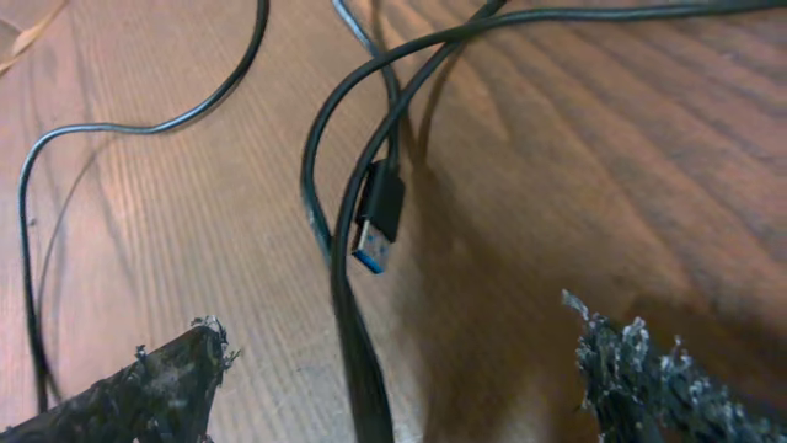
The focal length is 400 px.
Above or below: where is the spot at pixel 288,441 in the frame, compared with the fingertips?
below
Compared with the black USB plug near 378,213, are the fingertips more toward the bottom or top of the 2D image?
bottom
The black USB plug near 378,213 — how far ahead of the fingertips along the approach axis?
4.3 cm
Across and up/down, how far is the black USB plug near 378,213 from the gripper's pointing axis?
left: 0.4 cm / up: 2.1 cm
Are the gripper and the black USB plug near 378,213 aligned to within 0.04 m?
yes
